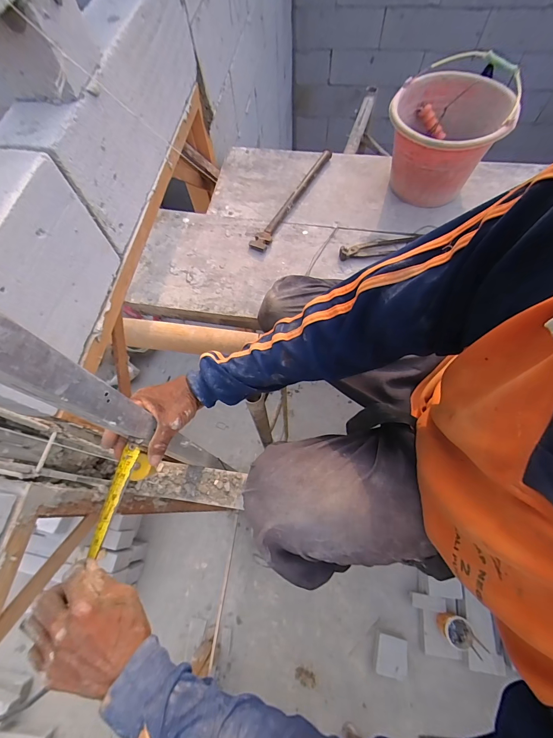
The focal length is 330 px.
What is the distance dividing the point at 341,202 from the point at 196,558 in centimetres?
257.5

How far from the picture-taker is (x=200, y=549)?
8.167ft

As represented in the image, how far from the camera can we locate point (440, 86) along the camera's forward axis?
0.824 meters

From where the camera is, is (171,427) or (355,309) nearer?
(355,309)

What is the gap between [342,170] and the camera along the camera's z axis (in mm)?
987

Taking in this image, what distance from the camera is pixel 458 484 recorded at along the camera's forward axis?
0.309 meters

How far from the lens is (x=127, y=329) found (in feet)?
2.526

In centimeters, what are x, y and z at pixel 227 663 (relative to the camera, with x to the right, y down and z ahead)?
(-32.1, 192.7, 214.7)

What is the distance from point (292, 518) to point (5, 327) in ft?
0.948

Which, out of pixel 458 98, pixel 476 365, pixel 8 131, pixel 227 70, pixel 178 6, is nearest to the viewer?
pixel 476 365

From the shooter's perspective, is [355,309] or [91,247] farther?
[91,247]

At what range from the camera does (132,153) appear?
0.601 metres

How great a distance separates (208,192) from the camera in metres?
1.075

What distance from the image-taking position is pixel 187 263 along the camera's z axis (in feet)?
2.750

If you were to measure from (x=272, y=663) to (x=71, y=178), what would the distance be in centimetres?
281.7

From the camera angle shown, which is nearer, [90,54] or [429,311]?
[429,311]

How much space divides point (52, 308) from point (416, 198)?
886 mm

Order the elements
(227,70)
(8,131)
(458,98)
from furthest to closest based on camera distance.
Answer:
(227,70) > (458,98) > (8,131)

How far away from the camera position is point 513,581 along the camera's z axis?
0.740ft

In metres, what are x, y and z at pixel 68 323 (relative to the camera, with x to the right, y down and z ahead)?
(-0.312, -0.069, 0.490)

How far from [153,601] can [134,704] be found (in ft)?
8.254

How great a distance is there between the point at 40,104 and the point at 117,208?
155mm

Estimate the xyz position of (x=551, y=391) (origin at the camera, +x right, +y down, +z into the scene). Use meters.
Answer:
(0.164, 0.014, 0.195)
